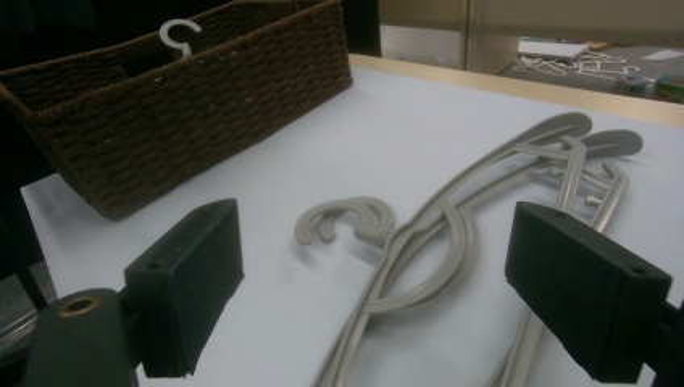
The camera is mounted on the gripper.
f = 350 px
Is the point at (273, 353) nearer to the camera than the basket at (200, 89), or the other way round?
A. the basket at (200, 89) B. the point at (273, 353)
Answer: B
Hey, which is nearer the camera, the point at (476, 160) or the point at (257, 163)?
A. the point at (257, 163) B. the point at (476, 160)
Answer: B
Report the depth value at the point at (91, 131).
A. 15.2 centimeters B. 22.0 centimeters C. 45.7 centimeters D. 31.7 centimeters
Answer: D
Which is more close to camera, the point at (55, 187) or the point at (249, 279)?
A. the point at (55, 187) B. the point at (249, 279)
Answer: B
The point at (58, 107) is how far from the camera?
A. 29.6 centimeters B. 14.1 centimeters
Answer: A
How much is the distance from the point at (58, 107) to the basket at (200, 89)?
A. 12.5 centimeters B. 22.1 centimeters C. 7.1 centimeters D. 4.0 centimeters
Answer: A
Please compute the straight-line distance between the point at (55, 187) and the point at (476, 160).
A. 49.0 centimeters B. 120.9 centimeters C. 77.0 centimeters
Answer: A
